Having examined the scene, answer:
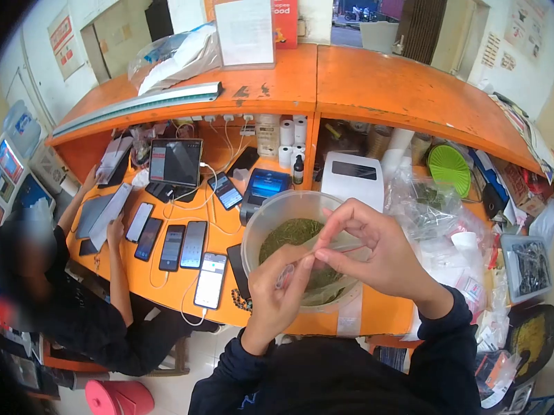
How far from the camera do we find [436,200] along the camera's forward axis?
0.54 meters

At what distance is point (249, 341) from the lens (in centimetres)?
23.7

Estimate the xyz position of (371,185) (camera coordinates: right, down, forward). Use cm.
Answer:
(25.1, -5.9, 53.2)

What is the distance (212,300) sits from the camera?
1.768 ft

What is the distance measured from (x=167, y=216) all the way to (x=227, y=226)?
0.791ft

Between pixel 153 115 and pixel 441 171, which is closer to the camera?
pixel 153 115

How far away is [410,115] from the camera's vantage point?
33.6 centimetres

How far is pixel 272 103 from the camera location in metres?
0.38

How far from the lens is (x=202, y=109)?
405mm

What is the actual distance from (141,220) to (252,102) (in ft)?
2.02

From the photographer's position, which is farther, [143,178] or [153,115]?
[143,178]

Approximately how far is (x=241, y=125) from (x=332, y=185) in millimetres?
566

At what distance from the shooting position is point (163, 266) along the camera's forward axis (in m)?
0.60

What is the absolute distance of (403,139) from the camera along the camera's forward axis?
0.53m

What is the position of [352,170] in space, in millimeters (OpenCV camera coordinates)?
(206, -102, 558)

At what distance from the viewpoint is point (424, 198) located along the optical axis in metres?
0.55

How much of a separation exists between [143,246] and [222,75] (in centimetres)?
60.1

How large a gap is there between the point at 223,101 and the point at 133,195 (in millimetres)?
646

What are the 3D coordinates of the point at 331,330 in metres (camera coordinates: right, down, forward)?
(0.137, 0.324, 0.481)

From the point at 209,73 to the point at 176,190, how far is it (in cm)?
45.9

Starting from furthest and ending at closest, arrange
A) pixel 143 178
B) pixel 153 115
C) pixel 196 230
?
pixel 143 178 > pixel 196 230 > pixel 153 115

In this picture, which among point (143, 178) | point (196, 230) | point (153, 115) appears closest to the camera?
point (153, 115)
